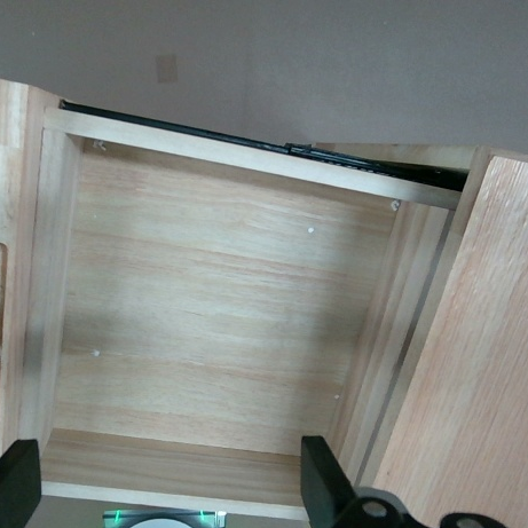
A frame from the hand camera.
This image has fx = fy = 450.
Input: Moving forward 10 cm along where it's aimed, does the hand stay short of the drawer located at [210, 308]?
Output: yes
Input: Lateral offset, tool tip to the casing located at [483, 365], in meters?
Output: right by 0.196 m
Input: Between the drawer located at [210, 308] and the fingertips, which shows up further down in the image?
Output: the fingertips
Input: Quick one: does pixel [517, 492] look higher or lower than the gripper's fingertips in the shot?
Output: lower
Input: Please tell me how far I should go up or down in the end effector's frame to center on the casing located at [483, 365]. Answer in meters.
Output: down by 0.023 m
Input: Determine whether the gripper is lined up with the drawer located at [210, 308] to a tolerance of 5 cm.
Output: yes
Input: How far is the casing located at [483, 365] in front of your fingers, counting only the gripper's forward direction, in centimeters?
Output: about 11.9 cm
